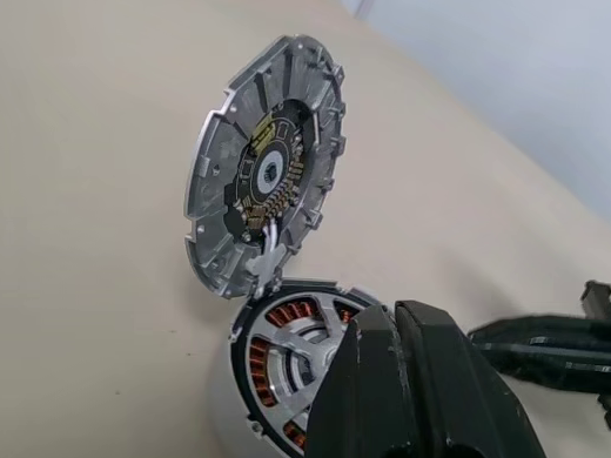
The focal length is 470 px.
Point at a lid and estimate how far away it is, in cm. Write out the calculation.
Position in the image: (268, 148)
Edges: (224, 296), (303, 35)
Span in the image = sqrt((303 - 224)^2 + (296 - 35)^2) = 273 px
True span: about 8.5 cm
Distance = focal length * true span / span in the image = 470 * 8.5 / 273 = 14.6 cm
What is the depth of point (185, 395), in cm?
15.5
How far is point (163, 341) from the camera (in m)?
0.165
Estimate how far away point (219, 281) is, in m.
0.148
